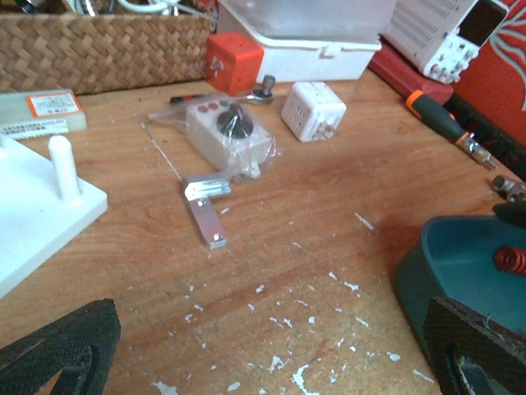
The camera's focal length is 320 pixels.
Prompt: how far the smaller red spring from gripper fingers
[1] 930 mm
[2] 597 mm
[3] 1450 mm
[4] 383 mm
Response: [4]

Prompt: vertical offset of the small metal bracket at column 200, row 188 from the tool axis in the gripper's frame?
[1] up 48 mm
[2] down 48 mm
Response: [2]

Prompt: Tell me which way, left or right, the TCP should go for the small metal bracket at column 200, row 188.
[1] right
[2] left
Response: [2]

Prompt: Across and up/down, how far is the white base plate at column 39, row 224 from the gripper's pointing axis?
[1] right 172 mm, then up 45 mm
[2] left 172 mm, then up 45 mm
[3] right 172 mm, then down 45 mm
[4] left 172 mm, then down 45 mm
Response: [4]

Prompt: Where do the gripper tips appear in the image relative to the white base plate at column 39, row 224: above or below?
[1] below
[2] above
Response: [1]

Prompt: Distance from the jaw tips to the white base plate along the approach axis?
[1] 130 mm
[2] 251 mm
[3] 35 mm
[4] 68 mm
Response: [1]

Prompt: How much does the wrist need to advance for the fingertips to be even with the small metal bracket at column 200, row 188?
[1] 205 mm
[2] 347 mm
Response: [1]

